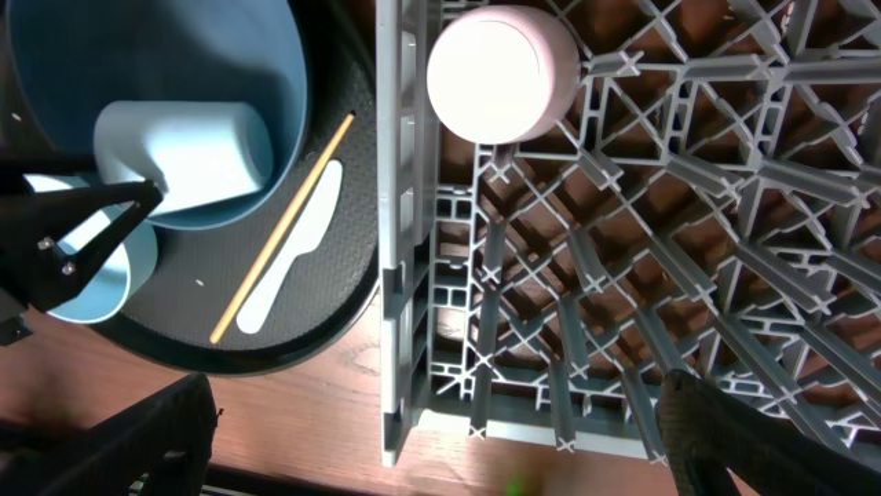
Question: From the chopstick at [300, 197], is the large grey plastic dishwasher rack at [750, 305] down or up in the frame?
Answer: Down.

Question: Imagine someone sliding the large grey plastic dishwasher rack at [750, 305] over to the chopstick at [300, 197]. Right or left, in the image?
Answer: Left.

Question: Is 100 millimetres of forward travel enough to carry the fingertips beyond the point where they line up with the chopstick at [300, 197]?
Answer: No.

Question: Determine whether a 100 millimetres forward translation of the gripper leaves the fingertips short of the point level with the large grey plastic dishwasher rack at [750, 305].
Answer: Yes.

